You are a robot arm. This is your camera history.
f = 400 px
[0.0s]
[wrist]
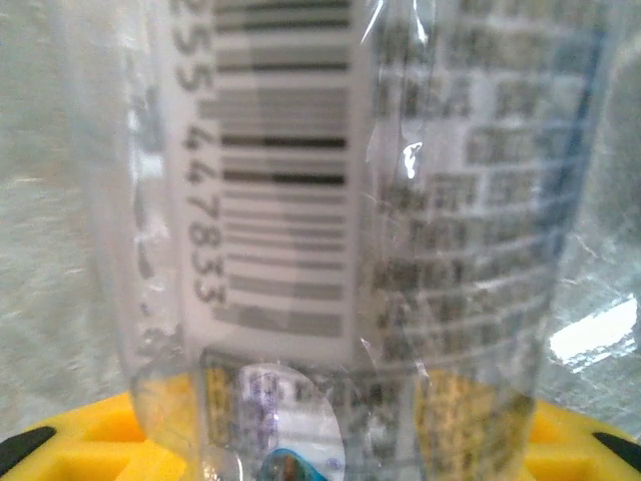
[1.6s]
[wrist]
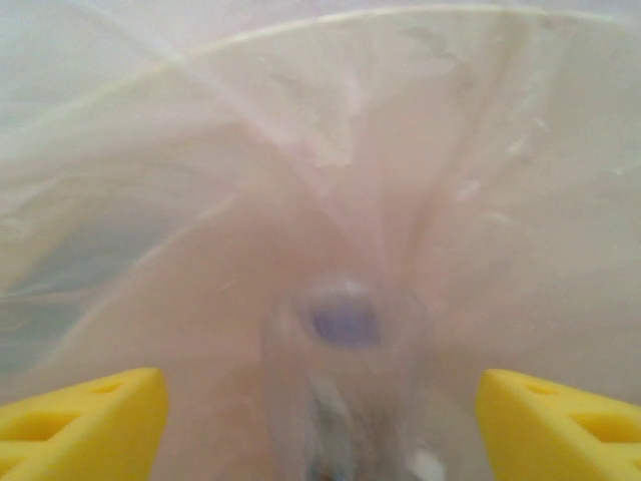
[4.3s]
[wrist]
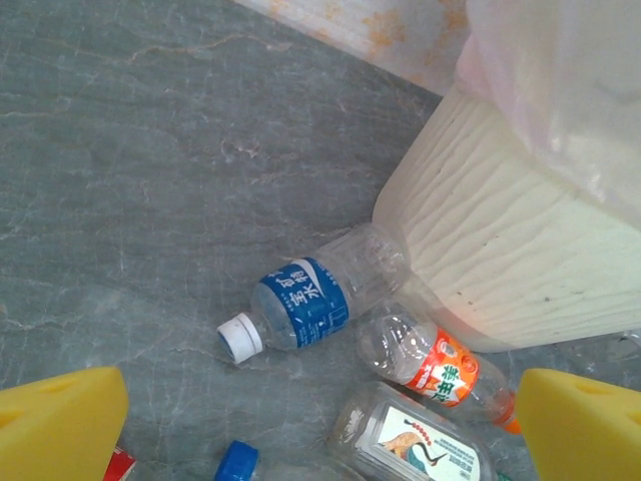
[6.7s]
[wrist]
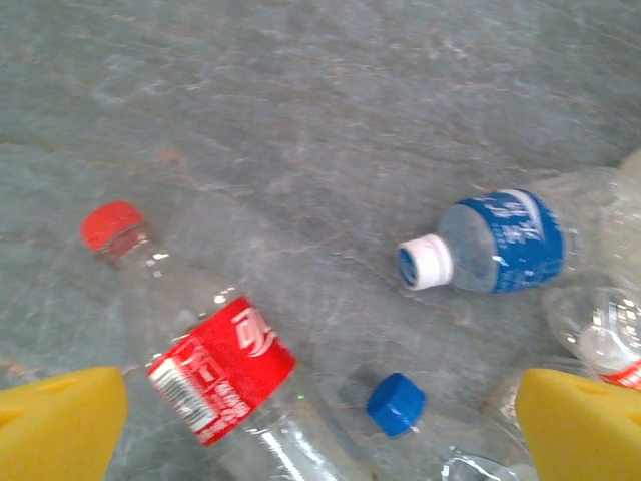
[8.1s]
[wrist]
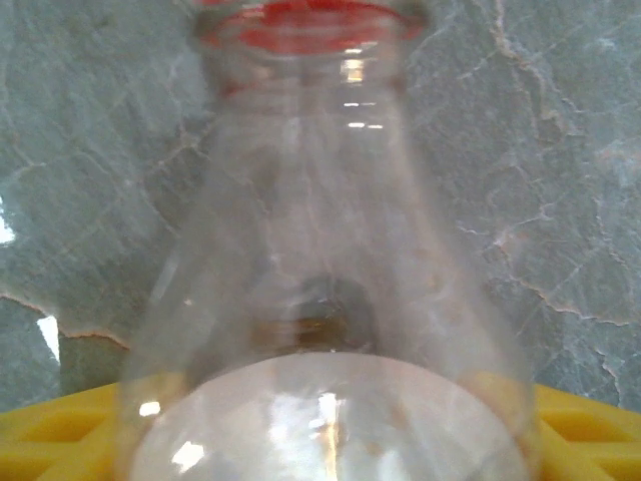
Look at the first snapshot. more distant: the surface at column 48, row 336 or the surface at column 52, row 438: The surface at column 48, row 336.
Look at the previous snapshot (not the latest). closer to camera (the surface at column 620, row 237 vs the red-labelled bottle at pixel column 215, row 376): The red-labelled bottle at pixel column 215, row 376.
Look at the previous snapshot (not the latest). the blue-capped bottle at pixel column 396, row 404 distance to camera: 203 mm.
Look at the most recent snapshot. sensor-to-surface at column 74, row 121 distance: 77 mm.
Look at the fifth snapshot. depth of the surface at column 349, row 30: 85 mm.
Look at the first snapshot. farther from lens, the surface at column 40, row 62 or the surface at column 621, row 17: The surface at column 40, row 62.
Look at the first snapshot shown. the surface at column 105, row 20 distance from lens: 96 mm.
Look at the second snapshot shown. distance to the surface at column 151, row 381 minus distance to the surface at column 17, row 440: 24 mm.
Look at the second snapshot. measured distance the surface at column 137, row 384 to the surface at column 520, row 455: 78 mm.
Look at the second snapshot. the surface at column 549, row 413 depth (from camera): 68 mm.
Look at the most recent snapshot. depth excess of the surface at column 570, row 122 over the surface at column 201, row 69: 25 mm.
